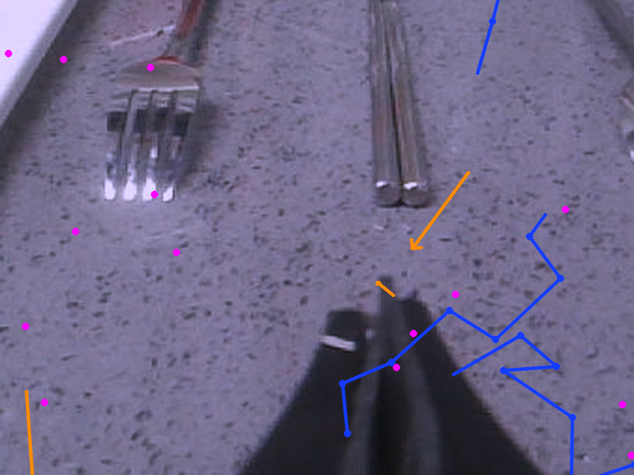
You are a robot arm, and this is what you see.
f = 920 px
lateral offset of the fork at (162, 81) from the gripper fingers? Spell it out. Six centimetres to the left
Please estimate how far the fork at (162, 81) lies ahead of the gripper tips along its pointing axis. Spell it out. Fifteen centimetres
